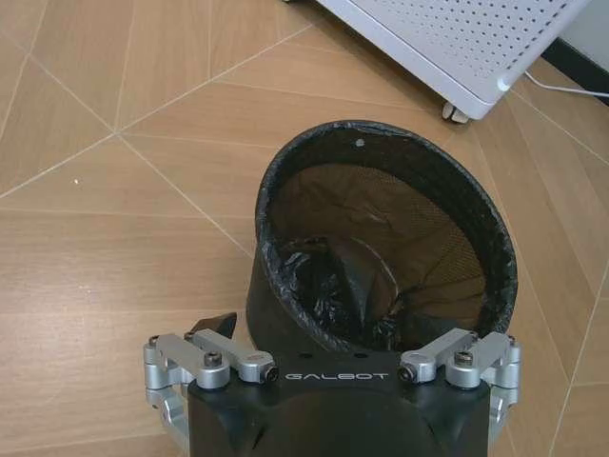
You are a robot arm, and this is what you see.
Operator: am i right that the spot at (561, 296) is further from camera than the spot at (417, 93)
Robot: No
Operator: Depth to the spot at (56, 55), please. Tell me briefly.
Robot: 52.1 centimeters.
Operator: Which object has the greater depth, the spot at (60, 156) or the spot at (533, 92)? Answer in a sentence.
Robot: The spot at (533, 92) is further away.
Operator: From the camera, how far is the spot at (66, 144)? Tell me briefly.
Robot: About 46.6 centimeters from the camera.
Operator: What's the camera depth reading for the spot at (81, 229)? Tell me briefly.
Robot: Around 42.4 centimeters.
